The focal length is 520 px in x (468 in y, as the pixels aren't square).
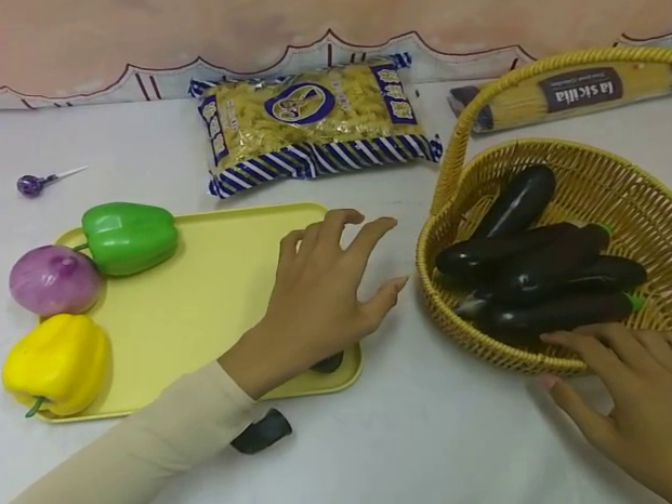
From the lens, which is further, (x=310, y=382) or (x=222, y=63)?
(x=222, y=63)

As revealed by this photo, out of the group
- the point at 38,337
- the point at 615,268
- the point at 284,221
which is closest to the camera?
the point at 38,337

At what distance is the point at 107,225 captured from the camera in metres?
0.48

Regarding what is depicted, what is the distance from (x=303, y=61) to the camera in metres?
0.61

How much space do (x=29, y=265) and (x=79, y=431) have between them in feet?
0.56

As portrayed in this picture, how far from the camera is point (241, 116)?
56.9 centimetres

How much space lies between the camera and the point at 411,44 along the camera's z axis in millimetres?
626

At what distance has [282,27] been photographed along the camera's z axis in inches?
22.02

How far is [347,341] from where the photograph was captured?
1.297 feet

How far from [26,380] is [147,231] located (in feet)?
0.57

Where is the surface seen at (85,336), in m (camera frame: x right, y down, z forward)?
(-0.219, 0.081, 0.443)

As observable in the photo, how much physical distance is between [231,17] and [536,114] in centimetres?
36.8

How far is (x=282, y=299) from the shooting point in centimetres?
39.2

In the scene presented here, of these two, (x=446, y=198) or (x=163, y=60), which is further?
(x=163, y=60)

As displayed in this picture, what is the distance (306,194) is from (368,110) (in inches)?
4.85

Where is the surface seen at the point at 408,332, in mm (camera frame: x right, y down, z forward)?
(69, 85, 508)

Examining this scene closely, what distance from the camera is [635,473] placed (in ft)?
1.24

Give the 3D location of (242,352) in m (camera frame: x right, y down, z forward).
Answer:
(-0.068, 0.080, 0.377)

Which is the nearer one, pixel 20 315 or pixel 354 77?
pixel 20 315

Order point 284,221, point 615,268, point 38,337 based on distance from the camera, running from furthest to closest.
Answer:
point 284,221
point 615,268
point 38,337

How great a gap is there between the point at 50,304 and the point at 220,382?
0.21 metres

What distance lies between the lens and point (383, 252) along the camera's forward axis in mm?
562

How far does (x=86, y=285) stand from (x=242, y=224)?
0.17 m
